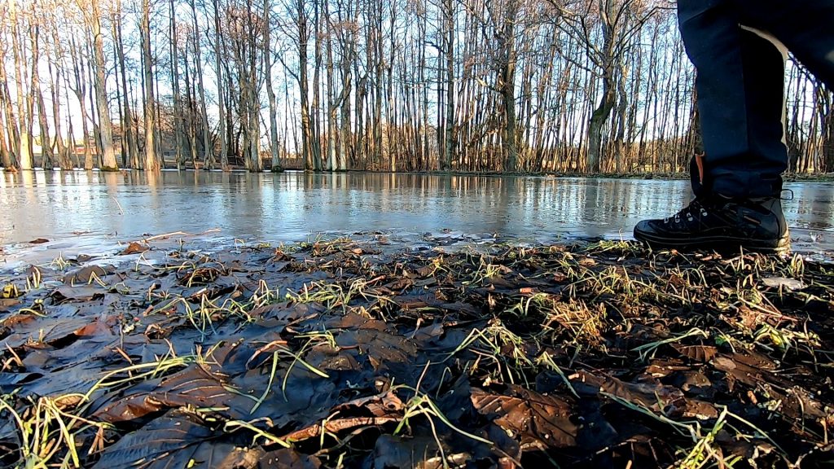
From the lens, the surface at [670, 231] is about one thousand sixteen millimetres away.
The segment joining the brown dried leaf at [529, 415] and the boot sole at [717, 244] has a length of seven hundred four millimetres.
From where the picture was taken, the boot sole at [717, 244] is about nine hundred seventy-two millimetres away.
From the viewpoint of this photo, the brown dried leaf at [529, 415] is four hundred sixty millimetres away.
Looking through the camera, the hiking boot at [721, 225] is about nine hundred sixty-three millimetres away.
The depth of the surface at [651, 236] is one thousand thirty-four millimetres.
The surface at [760, 221] has a depth from the camera of nine hundred thirty-one millimetres.
Looking through the camera, the surface at [752, 88] is about nine hundred one millimetres away.
